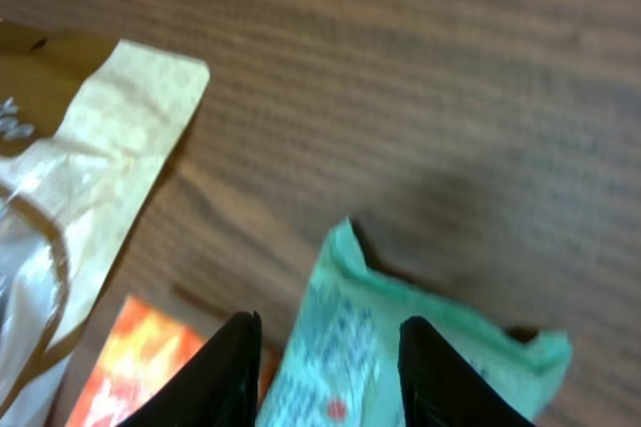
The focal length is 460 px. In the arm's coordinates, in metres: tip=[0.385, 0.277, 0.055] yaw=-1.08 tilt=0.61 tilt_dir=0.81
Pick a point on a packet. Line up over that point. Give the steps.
Packet: at (335, 386)
Spot straight below the gripper: (363, 309)
Gap right in the image: about -0.008 m
Gap up in the image: about -0.021 m
Image right, in the arm's axes = (cos(yaw), sin(yaw)) = (cos(-1.08), sin(-1.08)) = (0.471, -0.882)
Image up, in the arm's axes = (-sin(yaw), cos(yaw)) = (0.882, 0.471)
Move = gap right * image right + gap up * image up = -0.008 * (0.471, -0.882) + (-0.021) * (0.882, 0.471) = (-0.022, -0.003) m
New position = tip + move = (0.385, 0.277) + (-0.022, -0.003) = (0.363, 0.274) m
Length of the move = sqrt((-0.022)^2 + (-0.003)^2) = 0.022 m
Already lined up (within 0.02 m)? 0.022 >= 0.02, so no
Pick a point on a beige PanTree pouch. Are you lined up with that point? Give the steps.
Beige PanTree pouch: at (34, 118)
Spot straight below the gripper: (363, 309)
Gap right in the image: about -0.124 m
Gap up in the image: about 0.064 m
Image right, in the arm's axes = (cos(yaw), sin(yaw)) = (cos(-1.08), sin(-1.08)) = (0.471, -0.882)
Image up, in the arm's axes = (-sin(yaw), cos(yaw)) = (0.882, 0.471)
Move = gap right * image right + gap up * image up = -0.124 * (0.471, -0.882) + 0.064 * (0.882, 0.471) = (-0.002, 0.140) m
New position = tip + move = (0.385, 0.277) + (-0.002, 0.140) = (0.383, 0.417) m
Length of the move = sqrt((-0.002)^2 + 0.140^2) = 0.140 m
Lined up (within 0.02 m)? 0.140 >= 0.02, so no
